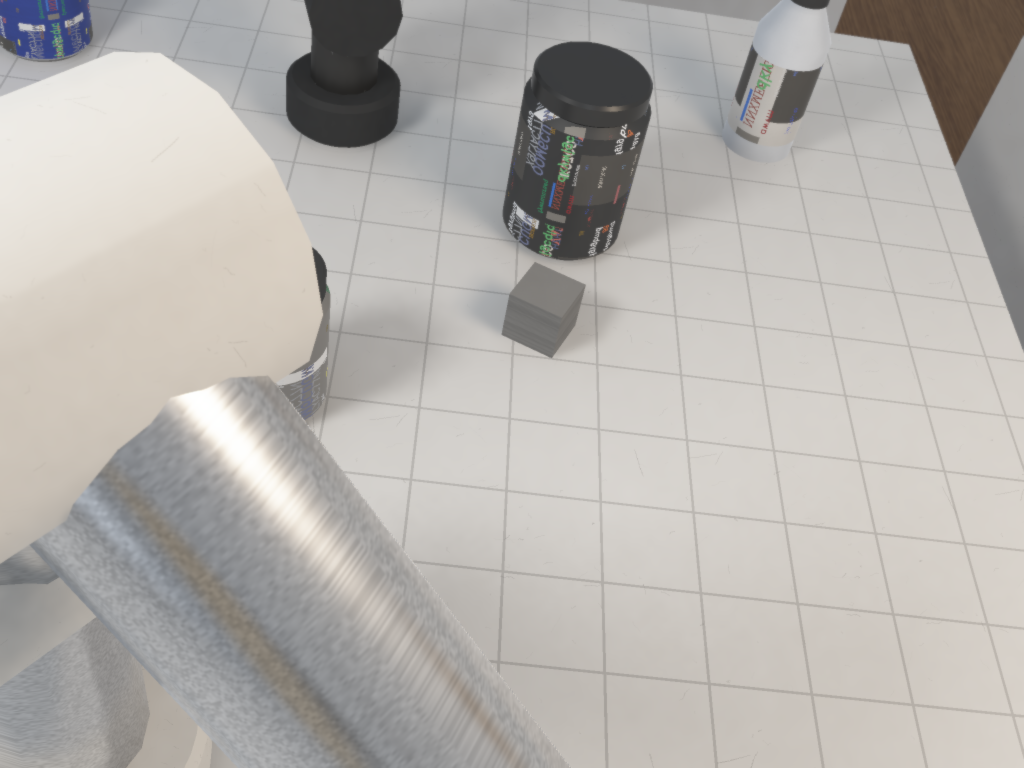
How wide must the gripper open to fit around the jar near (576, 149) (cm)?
Around 7.6 cm across.
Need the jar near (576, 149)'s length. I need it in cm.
13.7 cm, roughly.
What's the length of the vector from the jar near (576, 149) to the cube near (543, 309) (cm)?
Estimated: 10.0 cm.
